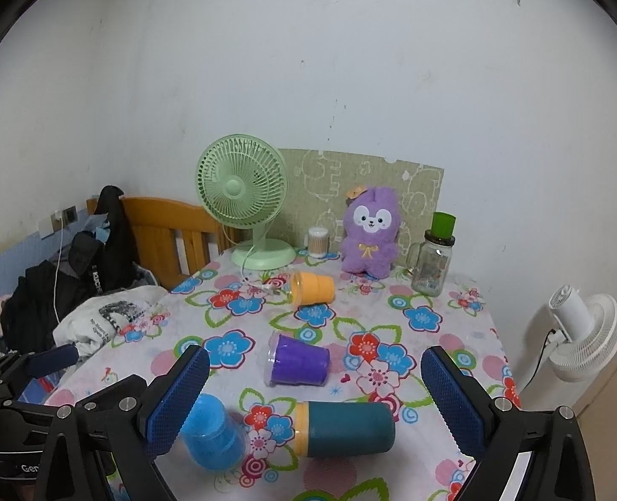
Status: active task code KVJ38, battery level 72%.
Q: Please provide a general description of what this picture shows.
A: The picture shows a table with a floral cloth holding several cups, a fan, a plush toy and a glass jar, with black gripper fingers visible in the foreground.
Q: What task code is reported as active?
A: KVJ38
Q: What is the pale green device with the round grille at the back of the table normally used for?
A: Circulating air for cooling
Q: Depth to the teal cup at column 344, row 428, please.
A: roughly 8.6 inches
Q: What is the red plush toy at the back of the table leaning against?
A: The plush toy is purple rather than red, and it sits in front of a patterned greenish board.
